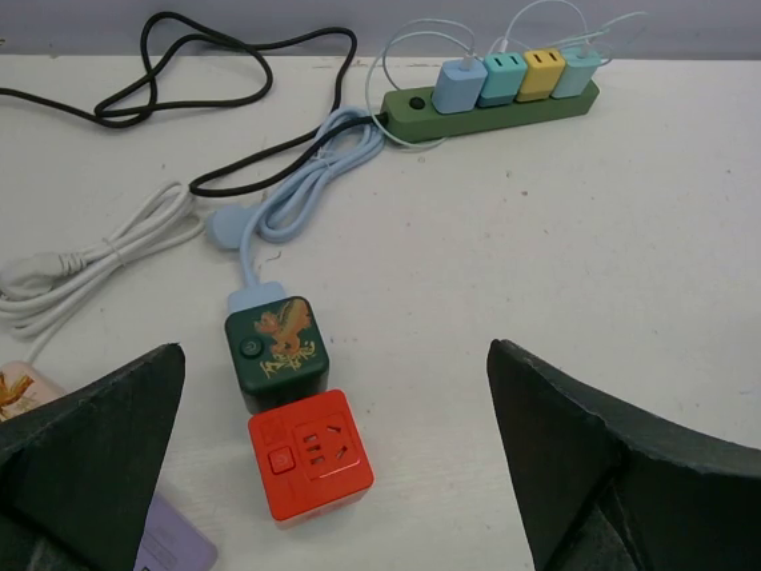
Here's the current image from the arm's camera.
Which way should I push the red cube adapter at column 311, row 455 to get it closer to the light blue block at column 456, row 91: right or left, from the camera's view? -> Right.
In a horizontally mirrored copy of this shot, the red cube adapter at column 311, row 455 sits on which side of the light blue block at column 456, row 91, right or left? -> Right.
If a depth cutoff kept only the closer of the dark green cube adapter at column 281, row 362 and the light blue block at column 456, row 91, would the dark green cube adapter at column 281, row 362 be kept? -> Yes.
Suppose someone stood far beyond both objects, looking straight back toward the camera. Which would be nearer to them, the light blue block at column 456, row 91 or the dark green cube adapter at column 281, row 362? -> The light blue block.
